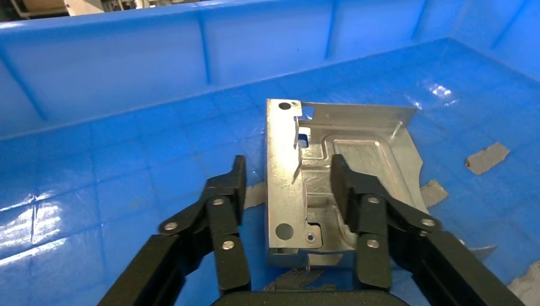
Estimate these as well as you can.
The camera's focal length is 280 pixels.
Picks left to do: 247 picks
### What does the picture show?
A black two-fingered gripper is positioned around a silver sheet-metal part in a blue bin, with small grey scraps nearby.

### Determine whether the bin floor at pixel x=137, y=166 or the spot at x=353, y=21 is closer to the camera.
The bin floor at pixel x=137, y=166

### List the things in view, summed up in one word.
Metalwork

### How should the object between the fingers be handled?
Gently, avoiding its thin edges

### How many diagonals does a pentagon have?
Five diagonals

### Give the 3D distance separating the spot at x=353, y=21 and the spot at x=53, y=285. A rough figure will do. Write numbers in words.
Three hundred ninety-five millimetres

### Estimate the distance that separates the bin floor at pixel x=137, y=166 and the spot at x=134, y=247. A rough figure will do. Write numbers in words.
Eighty millimetres

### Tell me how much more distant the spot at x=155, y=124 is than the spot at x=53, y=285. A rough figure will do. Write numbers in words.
One hundred thirteen millimetres

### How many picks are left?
There are 247 picks left.

